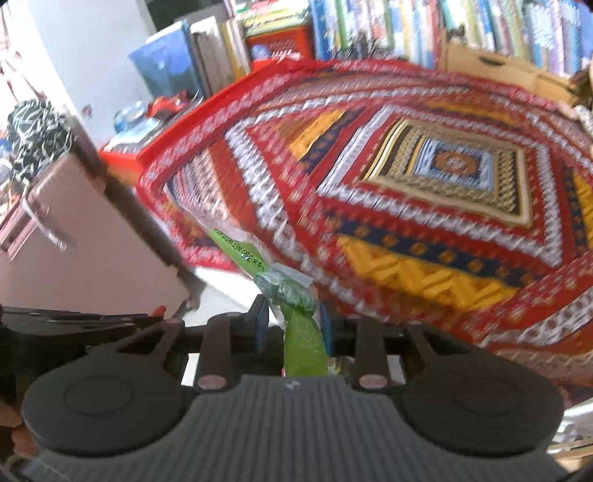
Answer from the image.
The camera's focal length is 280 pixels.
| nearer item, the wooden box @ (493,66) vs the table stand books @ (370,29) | wooden box |
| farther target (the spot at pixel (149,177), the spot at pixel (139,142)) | spot at pixel (139,142) |
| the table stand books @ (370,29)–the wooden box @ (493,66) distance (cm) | 34.0 |
